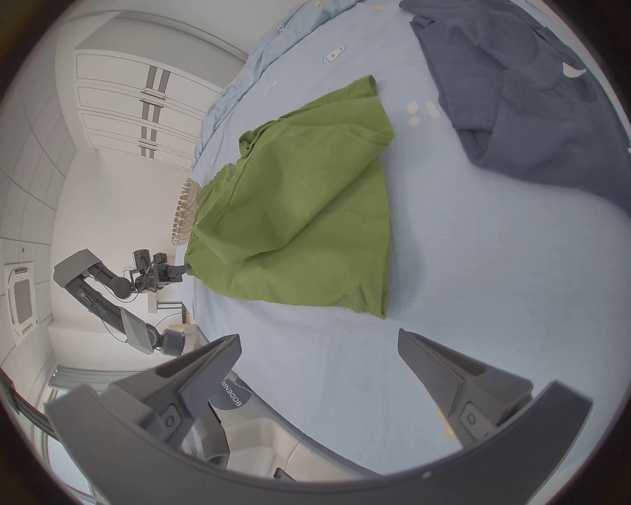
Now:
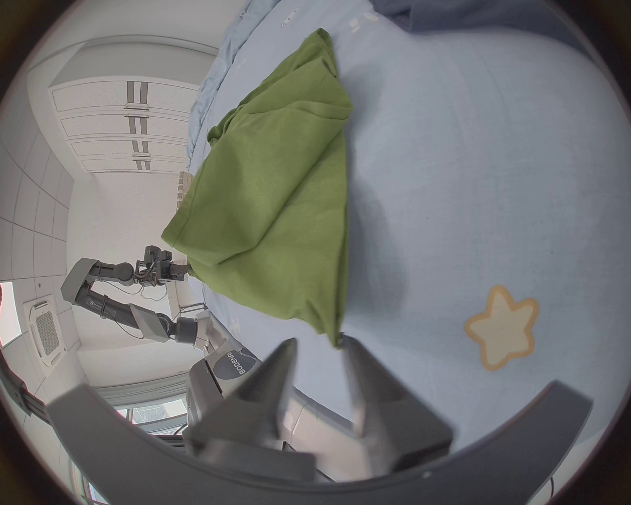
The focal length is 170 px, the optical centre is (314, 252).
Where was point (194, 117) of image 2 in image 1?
[209, 120]
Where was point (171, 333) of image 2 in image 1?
[156, 346]
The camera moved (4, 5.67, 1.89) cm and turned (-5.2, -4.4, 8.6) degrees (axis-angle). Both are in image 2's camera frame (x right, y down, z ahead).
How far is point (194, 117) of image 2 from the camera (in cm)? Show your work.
In image 1: (209, 120)
Lens distortion: too large to triangulate
Depth by eye ≈ 66.9 cm
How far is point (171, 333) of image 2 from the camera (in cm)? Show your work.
In image 1: (156, 346)
Lens distortion: too large to triangulate
Depth by eye ≈ 36.2 cm
